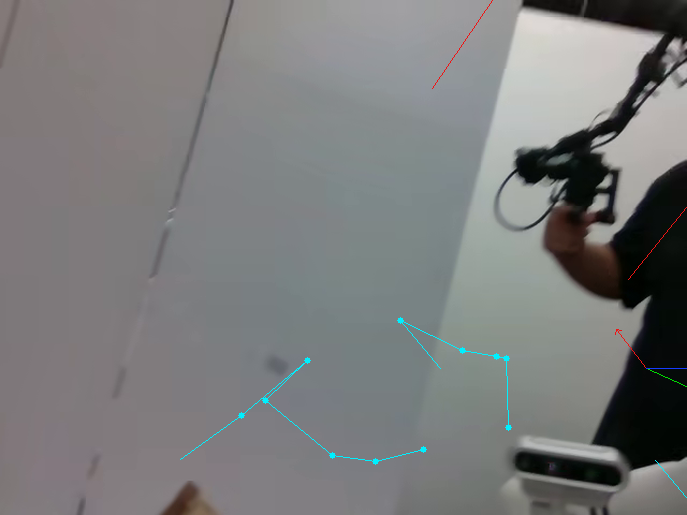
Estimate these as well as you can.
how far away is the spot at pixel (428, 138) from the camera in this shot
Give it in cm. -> 93.6 cm
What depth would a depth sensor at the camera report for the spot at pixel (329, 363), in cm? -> 91.4 cm
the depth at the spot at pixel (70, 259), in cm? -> 68.7 cm
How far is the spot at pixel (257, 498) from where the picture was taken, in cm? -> 89.7 cm
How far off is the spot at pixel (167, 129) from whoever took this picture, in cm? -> 86.3 cm
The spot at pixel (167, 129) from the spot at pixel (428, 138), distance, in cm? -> 36.1 cm
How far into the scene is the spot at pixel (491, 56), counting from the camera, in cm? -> 94.1 cm
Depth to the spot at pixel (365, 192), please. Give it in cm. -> 93.6 cm
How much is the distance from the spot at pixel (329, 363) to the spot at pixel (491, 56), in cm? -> 49.5 cm
